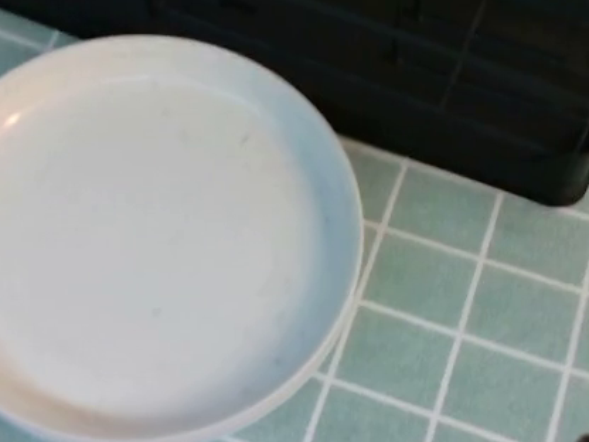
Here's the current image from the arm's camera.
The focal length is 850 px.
Of point <324, 98> and point <89, 350>, the one in front from the camera's view is point <89, 350>.
The distance of point <302, 404> from point <47, 68> is about 19.6 centimetres.
In the real scene, point <78, 74> and point <255, 135> are separated by 8.9 centimetres, point to point.
The distance of point <89, 350> from point <169, 131> is about 11.3 centimetres.
